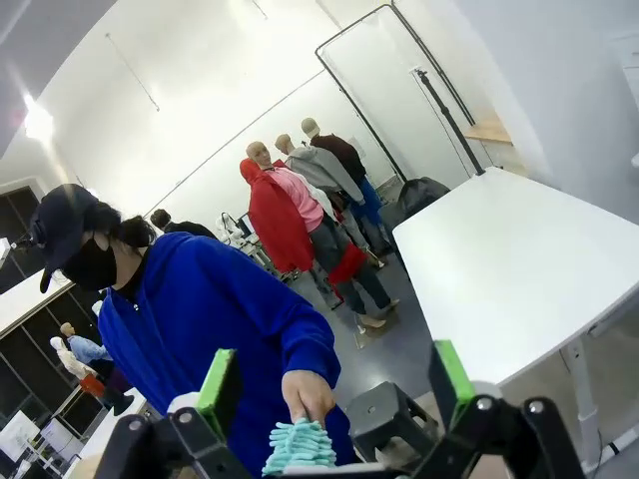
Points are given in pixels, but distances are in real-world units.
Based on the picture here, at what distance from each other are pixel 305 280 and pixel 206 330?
13.165 feet

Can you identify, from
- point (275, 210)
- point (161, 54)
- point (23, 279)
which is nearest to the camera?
point (275, 210)

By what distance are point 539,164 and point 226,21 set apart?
13.356 ft

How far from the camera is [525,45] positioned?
3.384 feet

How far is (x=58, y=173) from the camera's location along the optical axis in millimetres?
4344

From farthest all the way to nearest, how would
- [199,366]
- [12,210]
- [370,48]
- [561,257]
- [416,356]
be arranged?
[12,210]
[370,48]
[416,356]
[561,257]
[199,366]

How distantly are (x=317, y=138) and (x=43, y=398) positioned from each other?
6.494 metres

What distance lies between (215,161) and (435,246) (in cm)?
377.0

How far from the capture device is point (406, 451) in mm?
1495

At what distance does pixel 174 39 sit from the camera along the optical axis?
3.768m

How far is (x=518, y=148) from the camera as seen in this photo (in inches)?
54.75

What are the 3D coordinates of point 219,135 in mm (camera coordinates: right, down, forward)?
(-1283, -1449, 4262)

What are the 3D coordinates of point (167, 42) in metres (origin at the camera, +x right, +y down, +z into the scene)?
(-1.968, -2.662, 3.776)

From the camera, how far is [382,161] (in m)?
4.379

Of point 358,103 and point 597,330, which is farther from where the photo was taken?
point 358,103

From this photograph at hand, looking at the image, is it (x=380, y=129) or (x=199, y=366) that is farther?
(x=380, y=129)

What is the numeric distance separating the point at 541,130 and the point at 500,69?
11.02 inches

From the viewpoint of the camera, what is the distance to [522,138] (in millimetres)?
1286

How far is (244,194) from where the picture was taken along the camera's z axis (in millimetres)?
4545

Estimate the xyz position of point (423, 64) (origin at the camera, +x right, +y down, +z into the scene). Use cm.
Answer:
(108.7, -195.8, 333.8)

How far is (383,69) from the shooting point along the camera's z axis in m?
3.413

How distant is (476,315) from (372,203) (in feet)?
9.338

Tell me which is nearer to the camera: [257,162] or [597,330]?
[597,330]
